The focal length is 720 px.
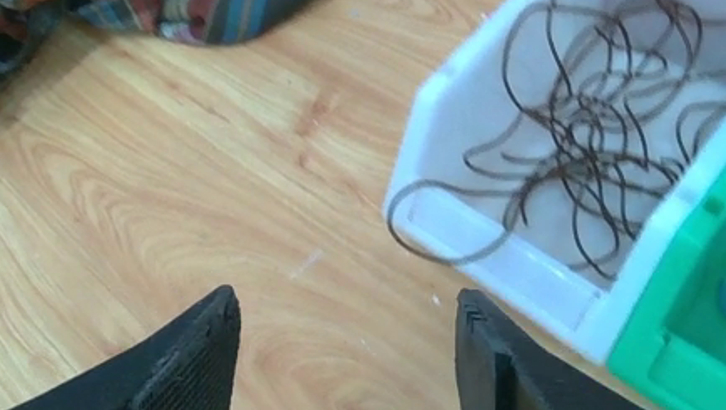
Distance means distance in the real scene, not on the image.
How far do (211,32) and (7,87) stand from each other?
15.7cm

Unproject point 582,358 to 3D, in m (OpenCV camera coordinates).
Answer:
(0.097, 0.068, 0.312)

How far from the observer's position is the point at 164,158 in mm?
432

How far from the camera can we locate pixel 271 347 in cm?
35.2

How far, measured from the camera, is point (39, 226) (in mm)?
427

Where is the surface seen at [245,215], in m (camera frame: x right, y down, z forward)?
(-0.065, 0.006, 0.397)

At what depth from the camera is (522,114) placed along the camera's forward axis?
0.348 metres

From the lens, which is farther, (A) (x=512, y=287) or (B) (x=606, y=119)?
(B) (x=606, y=119)

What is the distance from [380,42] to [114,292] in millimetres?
212

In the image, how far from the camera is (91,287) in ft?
1.300

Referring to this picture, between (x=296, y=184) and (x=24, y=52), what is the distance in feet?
0.745

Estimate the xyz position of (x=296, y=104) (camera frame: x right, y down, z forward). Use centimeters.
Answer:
(-3.9, -5.9, 42.9)

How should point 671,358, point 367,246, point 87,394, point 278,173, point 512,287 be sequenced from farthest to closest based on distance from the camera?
point 278,173
point 367,246
point 512,287
point 671,358
point 87,394

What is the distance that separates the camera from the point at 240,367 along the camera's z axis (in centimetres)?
35.0

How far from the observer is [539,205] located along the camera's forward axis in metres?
0.353

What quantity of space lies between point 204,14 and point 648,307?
322mm

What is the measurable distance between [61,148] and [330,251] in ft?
0.665

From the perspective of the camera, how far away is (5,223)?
17.11 inches

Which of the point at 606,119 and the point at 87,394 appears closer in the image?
the point at 87,394

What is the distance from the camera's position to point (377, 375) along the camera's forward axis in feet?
1.088

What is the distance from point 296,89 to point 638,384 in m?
0.259

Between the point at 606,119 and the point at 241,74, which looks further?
the point at 241,74

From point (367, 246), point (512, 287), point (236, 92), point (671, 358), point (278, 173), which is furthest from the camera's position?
point (236, 92)
